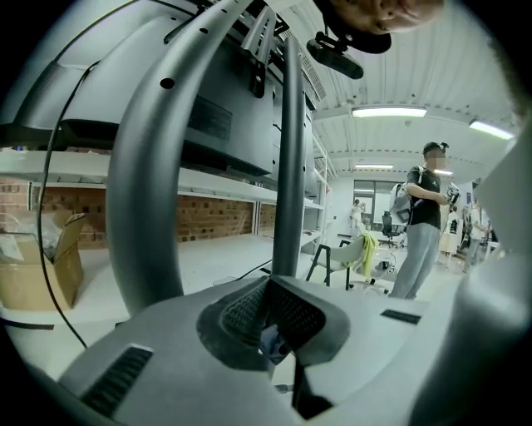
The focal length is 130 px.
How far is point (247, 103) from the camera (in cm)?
20.1
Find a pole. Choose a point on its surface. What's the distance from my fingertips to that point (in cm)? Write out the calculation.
Where the fingertips would meet: pixel (274, 272), depth: about 11.0 cm
Pole: pixel (288, 166), depth: about 20.0 cm
Forward = object depth - fingertip depth = 20.0 - 11.0 = 9.0 cm
Right of the fingertips: about 3.0 cm
Down from the fingertips: about -13.3 cm
Total distance = sqrt(forward^2 + right^2 + down^2) = sqrt(9.0^2 + 3.0^2 + (-13.3)^2) = 16.3 cm
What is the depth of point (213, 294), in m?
0.07
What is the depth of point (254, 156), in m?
0.22
